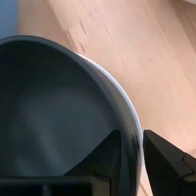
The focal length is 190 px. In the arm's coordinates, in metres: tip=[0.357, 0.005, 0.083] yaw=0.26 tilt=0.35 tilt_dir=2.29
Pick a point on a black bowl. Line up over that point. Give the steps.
Black bowl: at (32, 115)
Where the gripper would land: (140, 118)
Offset right in the image ≈ -0.092 m
Offset up in the image ≈ 0.007 m
Image right, in the arm's axes = (cos(yaw), sin(yaw)) = (cos(0.26), sin(0.26)) = (0.966, 0.257)
Image up, in the arm's axes = (-sin(yaw), cos(yaw)) = (-0.257, 0.966)
Move = offset right * image right + offset up * image up = -0.092 * (0.966, 0.257) + 0.007 * (-0.257, 0.966) = (-0.091, -0.017) m
Goal = tip + move = (0.357, 0.005) + (-0.091, -0.017) = (0.266, -0.012) m
Distance to move = sqrt((-0.091)^2 + (-0.017)^2) = 0.093 m
Lined up before moving (within 0.02 m)? 0.093 >= 0.02, so no
